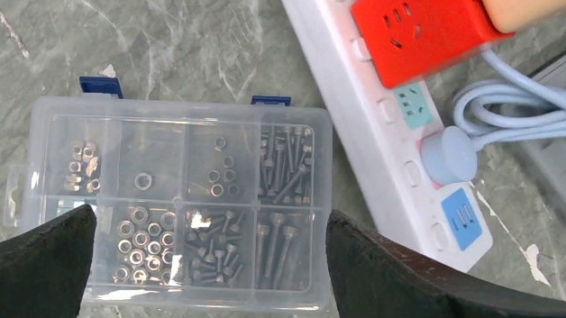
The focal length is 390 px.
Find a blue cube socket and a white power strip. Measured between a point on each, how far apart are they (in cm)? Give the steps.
Blue cube socket: at (456, 205), depth ~ 23.6 cm
White power strip: at (427, 214), depth ~ 22.6 cm
Difference across the image ~ 2.3 cm
Depth difference = 23.6 - 22.6 = 1.0 cm
Distance = sqrt(difference across the image**2 + depth difference**2) = sqrt(2.3**2 + 1.0**2) = 2.5 cm
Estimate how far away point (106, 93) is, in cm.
27.0
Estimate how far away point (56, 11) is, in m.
0.311
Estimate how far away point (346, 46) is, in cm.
22.7
